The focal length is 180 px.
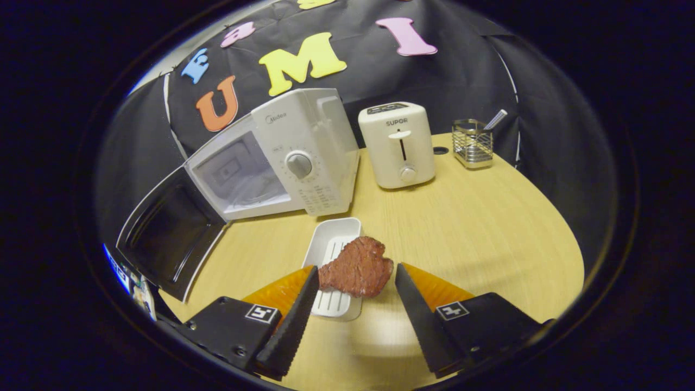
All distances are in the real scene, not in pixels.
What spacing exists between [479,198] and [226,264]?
0.55m

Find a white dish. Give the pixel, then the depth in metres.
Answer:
[331,244], 0.258 metres

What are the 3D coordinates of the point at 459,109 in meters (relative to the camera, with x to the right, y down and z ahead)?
(0.440, -0.414, 0.502)

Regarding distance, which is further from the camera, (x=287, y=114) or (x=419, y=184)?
(x=419, y=184)

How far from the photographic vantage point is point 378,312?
16.0 centimetres

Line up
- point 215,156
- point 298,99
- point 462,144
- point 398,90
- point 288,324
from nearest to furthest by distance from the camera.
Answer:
1. point 288,324
2. point 298,99
3. point 215,156
4. point 462,144
5. point 398,90

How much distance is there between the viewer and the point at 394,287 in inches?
7.17

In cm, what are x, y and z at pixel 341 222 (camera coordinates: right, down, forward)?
(-1.3, 3.9, 25.8)

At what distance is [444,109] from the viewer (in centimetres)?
52.2

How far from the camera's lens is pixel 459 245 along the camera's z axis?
198 millimetres

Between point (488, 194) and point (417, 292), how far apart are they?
0.28m

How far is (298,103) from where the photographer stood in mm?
188

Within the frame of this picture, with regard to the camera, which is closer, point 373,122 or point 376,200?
point 373,122

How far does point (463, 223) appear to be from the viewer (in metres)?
0.22

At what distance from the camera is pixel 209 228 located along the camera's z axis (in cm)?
36.3

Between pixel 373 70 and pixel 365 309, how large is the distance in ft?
2.54

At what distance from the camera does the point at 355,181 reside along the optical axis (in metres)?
0.42

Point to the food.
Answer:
[357,265]

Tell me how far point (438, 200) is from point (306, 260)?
24.5 centimetres
